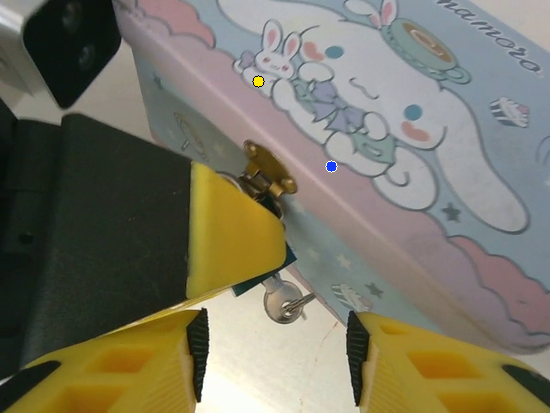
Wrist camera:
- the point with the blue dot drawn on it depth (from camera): 97 mm.
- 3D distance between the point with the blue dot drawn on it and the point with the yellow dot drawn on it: 38 mm.
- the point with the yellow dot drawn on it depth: 109 mm.
